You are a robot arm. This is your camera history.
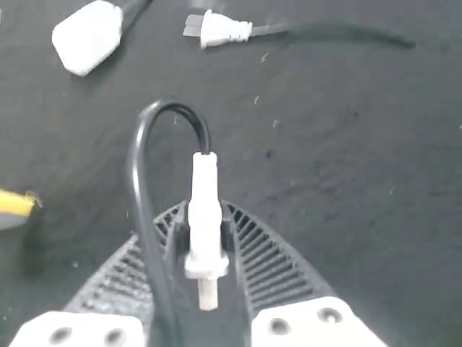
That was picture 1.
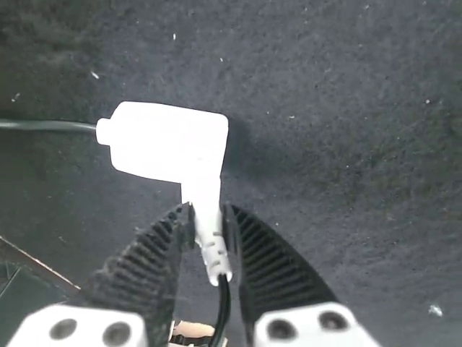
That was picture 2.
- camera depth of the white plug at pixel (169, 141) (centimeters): 13.8
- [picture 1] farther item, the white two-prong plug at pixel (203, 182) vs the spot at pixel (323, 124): spot at pixel (323, 124)
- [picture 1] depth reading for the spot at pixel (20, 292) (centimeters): 18.8
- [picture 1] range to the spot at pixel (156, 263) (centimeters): 8.9
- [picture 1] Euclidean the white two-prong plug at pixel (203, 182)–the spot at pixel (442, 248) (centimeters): 14.5
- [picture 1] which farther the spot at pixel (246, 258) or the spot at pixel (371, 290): spot at pixel (371, 290)
